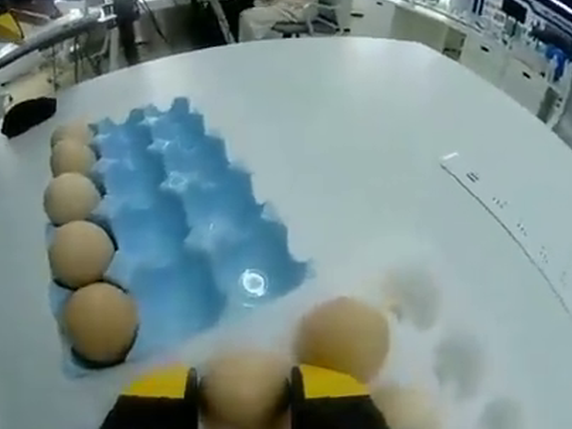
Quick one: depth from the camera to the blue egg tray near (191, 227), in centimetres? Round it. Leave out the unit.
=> 17
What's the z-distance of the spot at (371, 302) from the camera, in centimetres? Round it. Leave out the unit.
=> 15
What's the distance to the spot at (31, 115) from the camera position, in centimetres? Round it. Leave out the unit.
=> 30
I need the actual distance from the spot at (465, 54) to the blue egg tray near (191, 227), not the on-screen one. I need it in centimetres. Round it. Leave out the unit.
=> 269
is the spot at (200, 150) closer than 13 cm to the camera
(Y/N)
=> N
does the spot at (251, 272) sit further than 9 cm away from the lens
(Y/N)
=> Y
